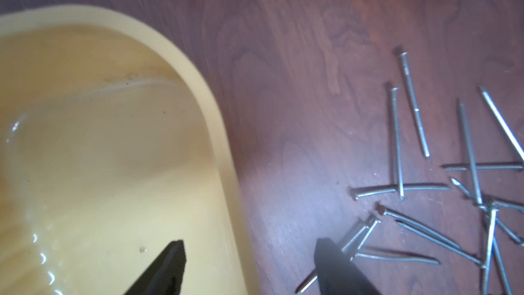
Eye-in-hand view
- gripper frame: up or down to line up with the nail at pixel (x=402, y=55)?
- up
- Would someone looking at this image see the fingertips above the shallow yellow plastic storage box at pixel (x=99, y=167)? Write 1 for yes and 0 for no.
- 0
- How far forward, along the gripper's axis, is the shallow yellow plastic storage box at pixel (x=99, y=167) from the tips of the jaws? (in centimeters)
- 5 centimeters
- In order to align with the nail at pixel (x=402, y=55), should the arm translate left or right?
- right
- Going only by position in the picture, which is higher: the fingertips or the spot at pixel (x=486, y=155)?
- the spot at pixel (x=486, y=155)
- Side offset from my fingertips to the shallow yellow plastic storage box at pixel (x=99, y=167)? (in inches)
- left by 4 inches
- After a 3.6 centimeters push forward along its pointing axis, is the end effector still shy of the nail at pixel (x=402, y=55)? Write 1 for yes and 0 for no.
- 1
